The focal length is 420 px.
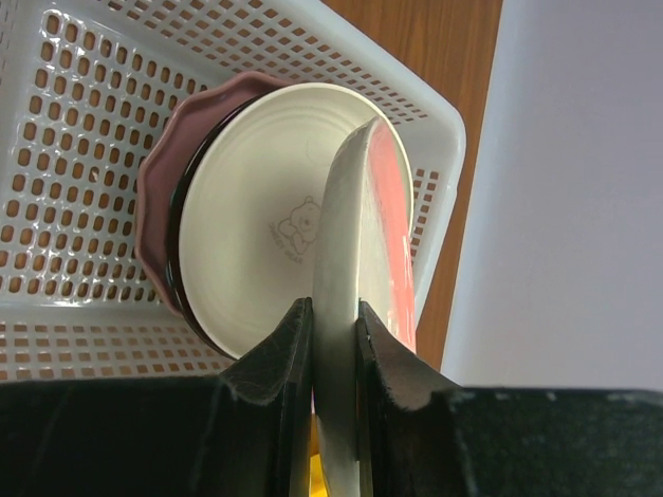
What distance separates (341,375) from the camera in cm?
11.2

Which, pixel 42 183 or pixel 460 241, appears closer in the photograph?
pixel 42 183

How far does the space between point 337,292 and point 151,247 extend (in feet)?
0.629

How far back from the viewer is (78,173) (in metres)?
0.271

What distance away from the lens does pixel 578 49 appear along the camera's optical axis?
500 mm

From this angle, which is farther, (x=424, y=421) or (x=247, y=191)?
(x=247, y=191)

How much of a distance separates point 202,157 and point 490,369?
1.842 feet

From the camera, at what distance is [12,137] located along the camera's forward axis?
24.2 centimetres

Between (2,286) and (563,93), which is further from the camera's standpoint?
(563,93)

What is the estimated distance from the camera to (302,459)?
0.085 m

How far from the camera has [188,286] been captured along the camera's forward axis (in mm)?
221

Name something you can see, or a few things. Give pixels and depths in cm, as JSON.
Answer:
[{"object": "pink-and-cream plate", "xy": [356, 228], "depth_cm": 12.6}, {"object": "cream plate", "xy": [256, 239], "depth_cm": 28.1}, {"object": "plastic bin", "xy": [76, 91], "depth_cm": 25.9}]

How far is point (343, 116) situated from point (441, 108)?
11.6 centimetres

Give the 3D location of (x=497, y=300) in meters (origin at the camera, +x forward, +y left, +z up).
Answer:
(0.607, -0.245, -0.077)

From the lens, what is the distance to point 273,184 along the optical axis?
0.914 ft

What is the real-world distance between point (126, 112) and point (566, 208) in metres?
0.504

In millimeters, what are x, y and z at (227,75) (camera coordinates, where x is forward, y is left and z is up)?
(308, 76, 127)

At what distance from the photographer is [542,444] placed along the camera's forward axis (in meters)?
0.030
